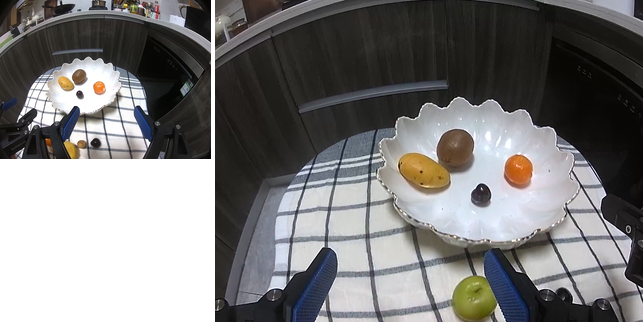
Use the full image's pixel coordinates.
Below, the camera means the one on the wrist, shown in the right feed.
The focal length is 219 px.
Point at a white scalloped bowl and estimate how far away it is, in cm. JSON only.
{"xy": [530, 220], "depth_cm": 26.2}
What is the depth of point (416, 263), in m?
0.259
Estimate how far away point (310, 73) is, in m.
0.649
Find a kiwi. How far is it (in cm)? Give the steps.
Position in the image: (455, 147)
Opposite edges: (455, 129), (455, 168)
Size in the image = 168 − 129 = 39 px
True size ≈ 6.0 cm
Depth = focal length × true size / size in the image = 219 × 6.0 / 39 = 33.7 cm
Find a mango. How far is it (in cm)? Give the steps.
Position in the image: (423, 170)
Opposite edges: (399, 159), (447, 186)
Size in the image = √((447 − 399)² + (186 − 159)²) = 55 px
True size ≈ 7.9 cm
Depth = focal length × true size / size in the image = 219 × 7.9 / 55 = 31.5 cm
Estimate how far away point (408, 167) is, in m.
0.302
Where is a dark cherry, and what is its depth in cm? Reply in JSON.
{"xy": [480, 194], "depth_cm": 28.2}
